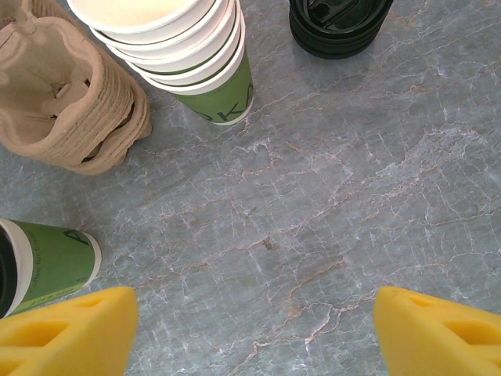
[request] where's the black lid located at column 334, row 29 from the tool tip, lateral vertical and depth
Use inches.
[reply] 2.9 inches to the right, 3.1 inches up, 9.8 inches forward
[request] How far is the top cup located at column 166, row 19 from where the picture was taken? Use inches.
[reply] 5.9 inches
[request] For the fingers to point straight at the top cup located at column 166, row 19, how much horizontal and vertical travel is needed? Use inches.
[reply] 1.7 inches to the left, 3.2 inches up
